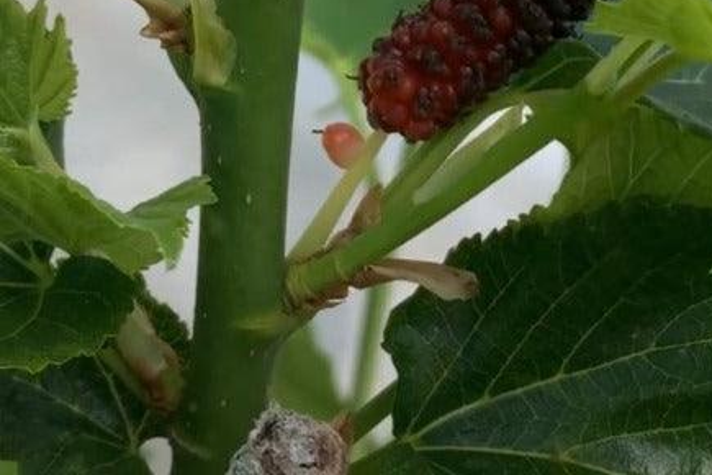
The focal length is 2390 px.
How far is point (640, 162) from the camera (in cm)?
22.3
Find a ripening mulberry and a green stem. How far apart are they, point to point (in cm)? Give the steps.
Ripening mulberry: at (503, 12), depth ~ 21.2 cm
Green stem: at (434, 202), depth ~ 20.6 cm
Difference in the image plane ~ 1.7 cm
Depth difference = 21.2 - 20.6 = 0.6 cm
Total distance = sqrt(difference in the image plane**2 + depth difference**2) = sqrt(1.7**2 + 0.6**2) = 1.8 cm
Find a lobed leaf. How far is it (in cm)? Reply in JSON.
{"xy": [634, 357], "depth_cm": 22.0}
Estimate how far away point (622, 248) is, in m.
0.221
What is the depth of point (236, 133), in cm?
21.9
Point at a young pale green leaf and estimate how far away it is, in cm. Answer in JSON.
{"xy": [698, 182], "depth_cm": 22.4}
